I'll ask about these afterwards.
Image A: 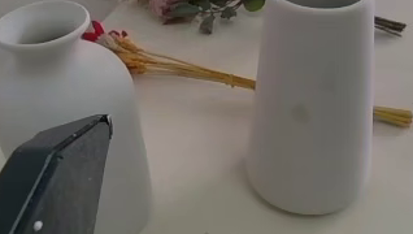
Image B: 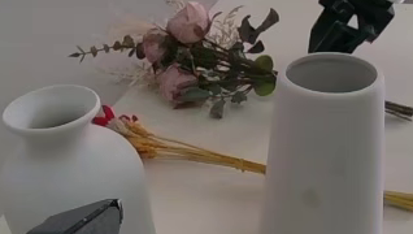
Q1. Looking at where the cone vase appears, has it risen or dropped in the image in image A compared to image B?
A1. risen

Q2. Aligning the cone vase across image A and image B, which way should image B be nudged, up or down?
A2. up

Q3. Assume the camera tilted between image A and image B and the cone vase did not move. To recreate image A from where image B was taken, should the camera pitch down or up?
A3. down

